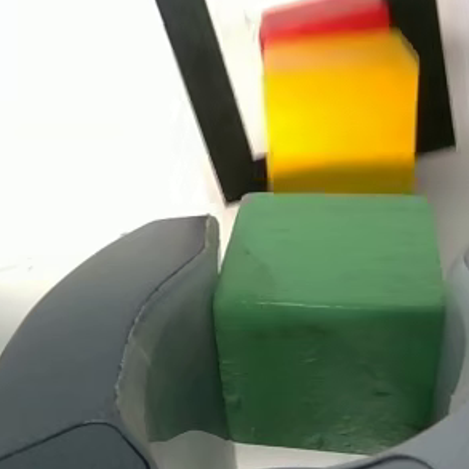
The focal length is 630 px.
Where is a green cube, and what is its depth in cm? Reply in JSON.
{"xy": [356, 380], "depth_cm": 11.0}
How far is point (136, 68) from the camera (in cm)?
24.6
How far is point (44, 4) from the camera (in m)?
0.237
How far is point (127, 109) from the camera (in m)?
0.256
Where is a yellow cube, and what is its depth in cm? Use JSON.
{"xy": [341, 92], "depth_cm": 16.4}
